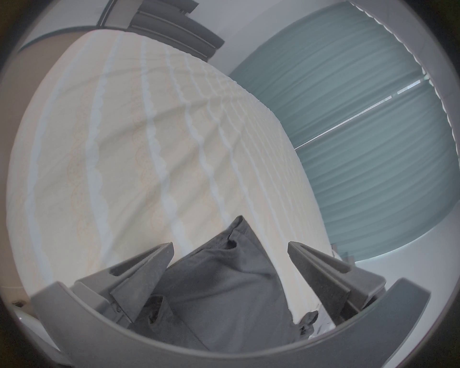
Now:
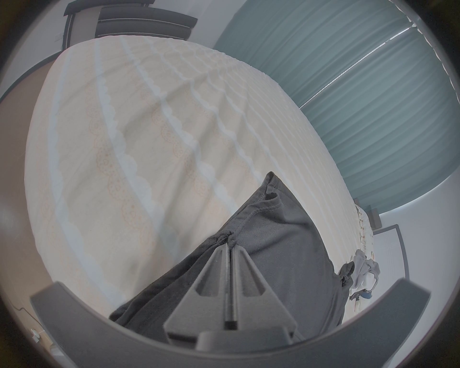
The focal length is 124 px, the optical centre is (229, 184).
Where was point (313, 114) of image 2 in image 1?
[308, 156]
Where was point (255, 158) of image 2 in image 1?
[229, 198]
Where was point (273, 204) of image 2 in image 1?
[229, 255]
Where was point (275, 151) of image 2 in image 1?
[254, 193]
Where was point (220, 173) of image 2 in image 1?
[183, 210]
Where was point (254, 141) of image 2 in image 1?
[232, 180]
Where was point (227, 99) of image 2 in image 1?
[219, 130]
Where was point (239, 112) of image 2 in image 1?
[227, 146]
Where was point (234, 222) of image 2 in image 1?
[183, 265]
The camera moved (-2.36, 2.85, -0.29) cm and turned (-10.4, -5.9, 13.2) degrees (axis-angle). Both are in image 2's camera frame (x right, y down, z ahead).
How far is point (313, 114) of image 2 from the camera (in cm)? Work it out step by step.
In image 1: (308, 156)
Lens distortion: too large to triangulate
Depth by eye ≈ 112.9 cm
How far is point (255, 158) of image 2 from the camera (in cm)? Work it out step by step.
In image 1: (229, 198)
Lens distortion: small
With the camera's turn undone = (229, 198) rotated by (10.4, 5.9, -13.2) degrees = (242, 174)
Disparity in y = 174 - 158 = 16 px
Pixels from centre = 174 - 184 = -10 px
Depth = (focal length * move down - pixels from centre * move ahead) / disparity = (124 * 2.85 - (-10) * (-0.29)) / 16 = (353.4 - 2.9) / 16 = 350.5 / 16 = 21.9 cm
